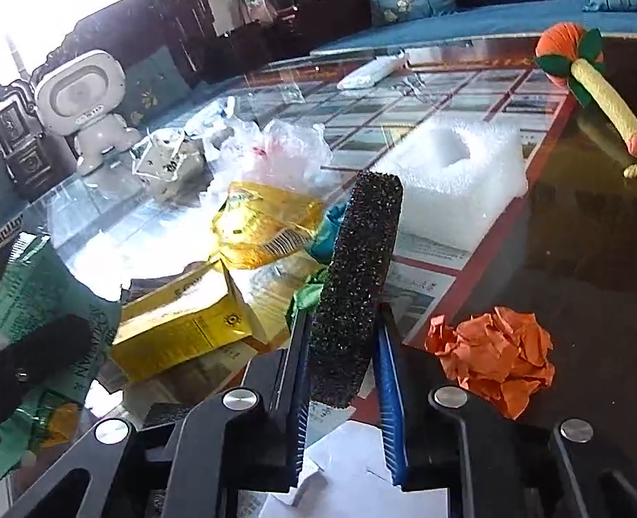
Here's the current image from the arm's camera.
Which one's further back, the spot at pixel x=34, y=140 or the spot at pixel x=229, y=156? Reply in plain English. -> The spot at pixel x=34, y=140, by depth.
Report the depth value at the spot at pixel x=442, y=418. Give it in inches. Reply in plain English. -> Maybe 3.0 inches.
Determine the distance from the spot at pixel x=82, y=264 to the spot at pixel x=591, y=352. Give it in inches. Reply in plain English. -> approx 21.8 inches
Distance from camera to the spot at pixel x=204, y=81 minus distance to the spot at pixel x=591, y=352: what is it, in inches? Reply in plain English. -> Something like 76.9 inches.
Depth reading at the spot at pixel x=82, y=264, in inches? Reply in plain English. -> Around 19.5 inches.
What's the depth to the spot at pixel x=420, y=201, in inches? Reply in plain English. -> 10.3 inches from the camera.
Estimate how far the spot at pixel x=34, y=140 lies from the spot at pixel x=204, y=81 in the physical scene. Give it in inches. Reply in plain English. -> Somewhere around 41.8 inches.
